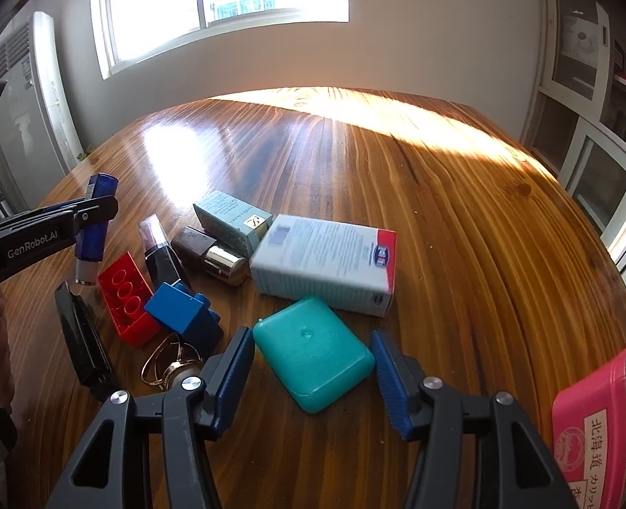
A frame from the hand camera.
[request] The point at (328, 293) — depth? I need it in millimeters.
[reply] 132
[request] Using depth, how far is the teal case near (314, 354) from the point at (190, 80)? I need it in millimeters.
[reply] 1361
[request] does the point at (501, 222) sit closer to the lens than the teal case near (314, 354) does
Yes or no?
[reply] no
[request] Give me the depth of the point at (190, 80). I need it in millimeters.
[reply] 945
[request] Does the point at (469, 274) appear closer to the camera than the point at (440, 421) in this picture? Yes or no?
[reply] no
